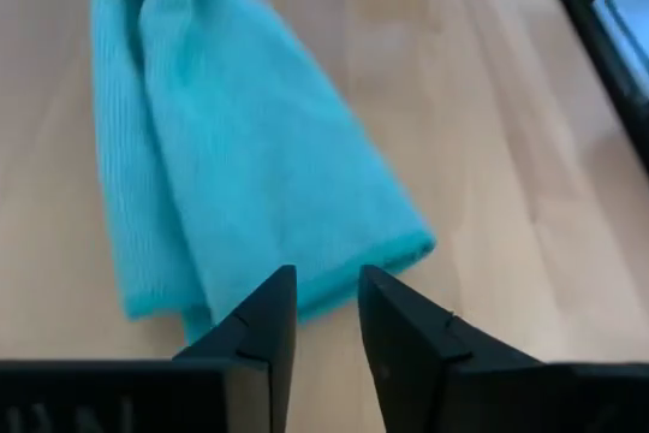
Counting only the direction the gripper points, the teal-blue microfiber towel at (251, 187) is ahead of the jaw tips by 2 in.
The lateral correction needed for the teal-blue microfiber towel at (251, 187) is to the left.
